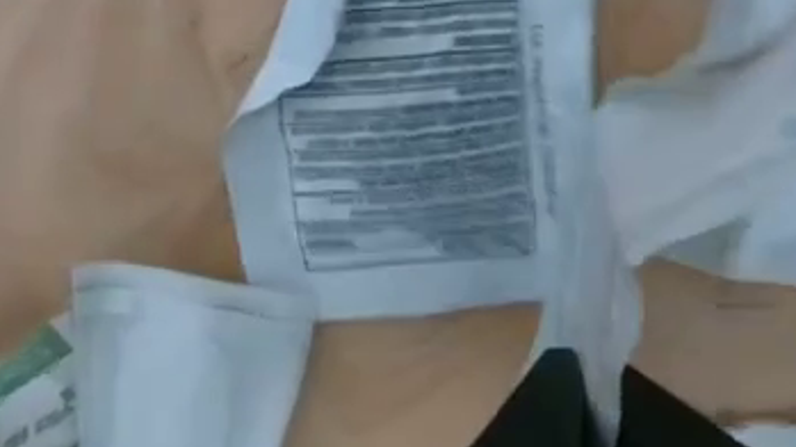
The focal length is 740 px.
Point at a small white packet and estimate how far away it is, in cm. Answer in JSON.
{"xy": [190, 343], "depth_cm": 10.7}
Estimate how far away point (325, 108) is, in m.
0.099
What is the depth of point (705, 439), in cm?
7.4
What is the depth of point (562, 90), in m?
0.099
